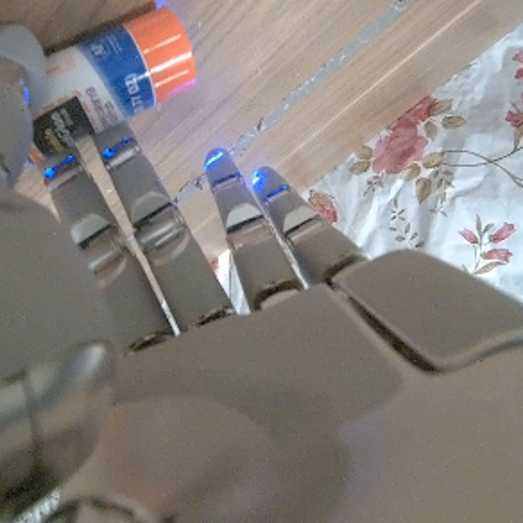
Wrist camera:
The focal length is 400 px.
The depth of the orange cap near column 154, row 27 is 13 cm.
